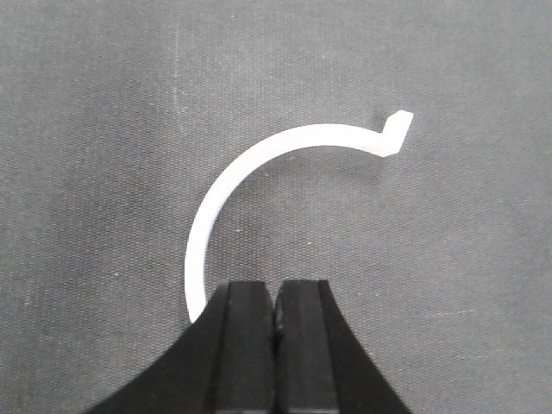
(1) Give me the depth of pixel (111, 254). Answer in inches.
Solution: 9.4
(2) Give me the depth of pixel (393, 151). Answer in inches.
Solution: 9.4
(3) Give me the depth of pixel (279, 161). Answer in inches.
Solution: 10.0
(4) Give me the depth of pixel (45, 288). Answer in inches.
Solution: 9.2
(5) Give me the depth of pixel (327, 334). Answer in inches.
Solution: 3.3
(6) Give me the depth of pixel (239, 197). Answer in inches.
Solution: 9.8
